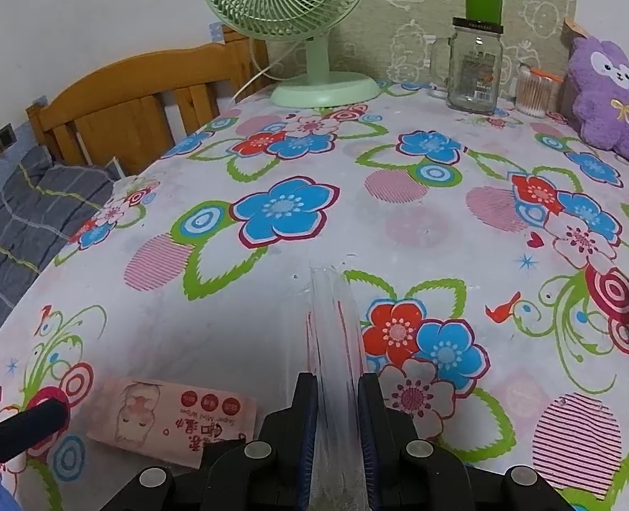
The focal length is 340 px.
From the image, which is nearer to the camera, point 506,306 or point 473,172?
point 506,306

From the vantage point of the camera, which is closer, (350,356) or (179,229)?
(350,356)

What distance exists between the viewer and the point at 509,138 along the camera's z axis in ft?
1.148

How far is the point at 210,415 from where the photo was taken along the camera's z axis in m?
0.136

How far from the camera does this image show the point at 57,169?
78.9 cm

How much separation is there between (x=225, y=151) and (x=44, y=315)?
0.255 m

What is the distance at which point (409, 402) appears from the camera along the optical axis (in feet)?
0.457

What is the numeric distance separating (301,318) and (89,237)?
24.6cm

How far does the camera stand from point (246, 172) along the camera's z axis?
318 mm

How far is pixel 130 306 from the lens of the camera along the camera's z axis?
0.668 ft

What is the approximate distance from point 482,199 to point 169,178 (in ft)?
0.998

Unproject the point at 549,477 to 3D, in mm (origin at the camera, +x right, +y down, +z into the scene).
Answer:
(104, 94, 98)

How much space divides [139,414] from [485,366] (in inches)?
6.81

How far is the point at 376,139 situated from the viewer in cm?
34.8

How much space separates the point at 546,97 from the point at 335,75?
347 millimetres

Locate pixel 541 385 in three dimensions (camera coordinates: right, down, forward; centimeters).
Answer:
(11.3, 6.2, 13.3)

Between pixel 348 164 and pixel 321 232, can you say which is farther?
pixel 348 164

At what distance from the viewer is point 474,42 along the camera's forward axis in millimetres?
353

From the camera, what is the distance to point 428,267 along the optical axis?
0.201 metres

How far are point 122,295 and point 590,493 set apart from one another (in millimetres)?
301

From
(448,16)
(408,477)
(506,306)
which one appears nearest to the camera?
(408,477)

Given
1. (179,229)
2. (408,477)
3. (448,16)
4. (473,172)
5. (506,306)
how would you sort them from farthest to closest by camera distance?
(448,16)
(473,172)
(179,229)
(506,306)
(408,477)

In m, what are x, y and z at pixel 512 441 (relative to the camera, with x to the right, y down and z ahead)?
(0.088, 0.081, 0.116)
